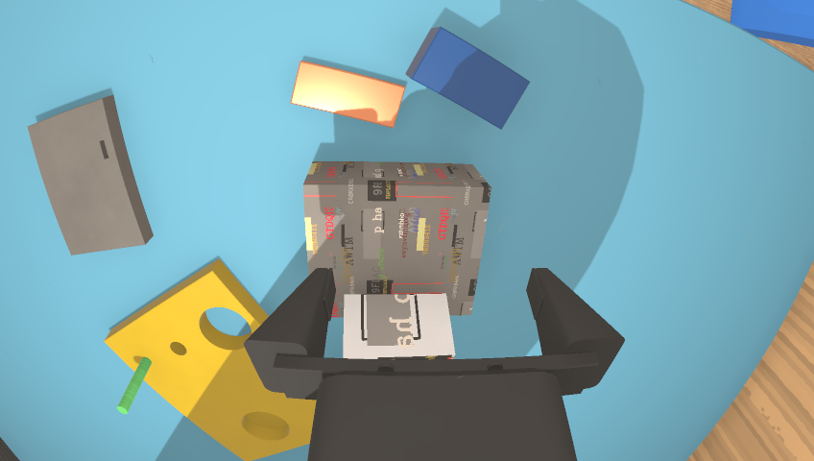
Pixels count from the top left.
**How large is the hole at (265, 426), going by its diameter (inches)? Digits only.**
2

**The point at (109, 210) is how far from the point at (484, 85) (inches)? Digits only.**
10

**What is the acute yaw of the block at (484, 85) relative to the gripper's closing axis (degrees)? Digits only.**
29

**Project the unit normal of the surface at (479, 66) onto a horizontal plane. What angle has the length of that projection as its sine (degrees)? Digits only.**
0

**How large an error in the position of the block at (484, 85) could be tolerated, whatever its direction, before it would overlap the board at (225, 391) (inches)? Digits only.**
7

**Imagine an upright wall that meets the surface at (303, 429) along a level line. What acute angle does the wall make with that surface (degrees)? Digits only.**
90

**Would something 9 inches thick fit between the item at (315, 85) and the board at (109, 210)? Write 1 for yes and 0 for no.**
0

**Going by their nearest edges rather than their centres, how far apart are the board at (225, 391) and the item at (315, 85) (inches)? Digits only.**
5

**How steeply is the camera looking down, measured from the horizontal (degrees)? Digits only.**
63

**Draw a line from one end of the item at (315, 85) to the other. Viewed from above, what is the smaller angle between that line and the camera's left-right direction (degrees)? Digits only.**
17

